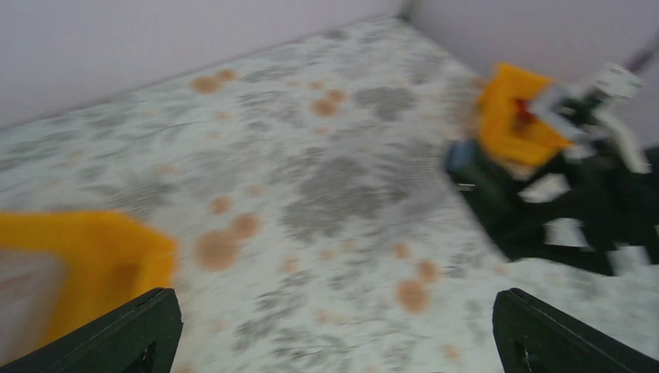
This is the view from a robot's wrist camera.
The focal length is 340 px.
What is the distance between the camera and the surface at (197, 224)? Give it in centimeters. approximately 36 cm
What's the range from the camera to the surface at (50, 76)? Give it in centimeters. approximately 37 cm
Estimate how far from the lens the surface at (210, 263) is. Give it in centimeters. approximately 34 cm
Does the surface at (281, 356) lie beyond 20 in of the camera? no
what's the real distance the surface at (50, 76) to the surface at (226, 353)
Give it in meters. approximately 0.36 m
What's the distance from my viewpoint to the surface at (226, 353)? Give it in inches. approximately 12 in
